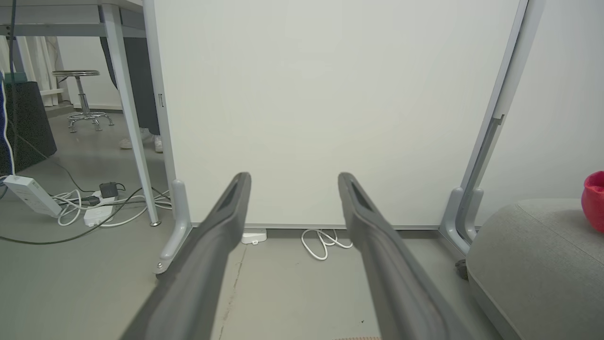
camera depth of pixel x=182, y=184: 29.6 inches.
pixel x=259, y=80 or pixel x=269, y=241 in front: Pixel x=259, y=80.
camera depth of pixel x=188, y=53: 23.9 inches.
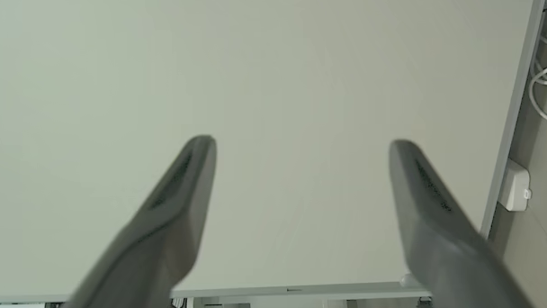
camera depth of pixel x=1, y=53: 29.0 inches.
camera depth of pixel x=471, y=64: 29.3 inches.
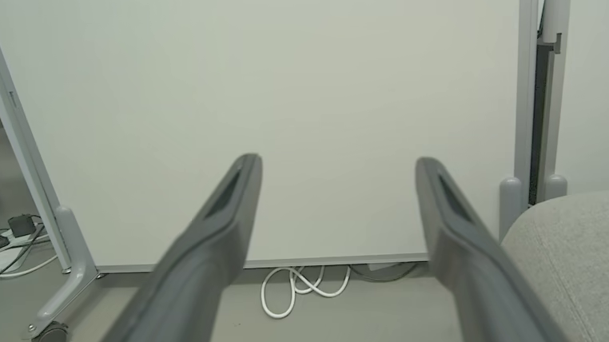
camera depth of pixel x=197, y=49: 28.1 inches.
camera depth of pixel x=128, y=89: 30.5 inches.
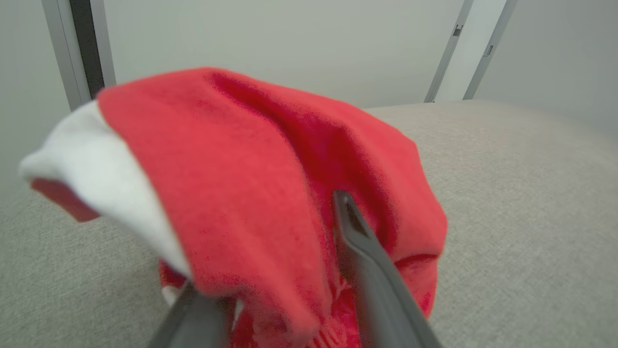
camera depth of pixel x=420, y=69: 40.2 inches.
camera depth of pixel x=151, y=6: 17.3 inches.
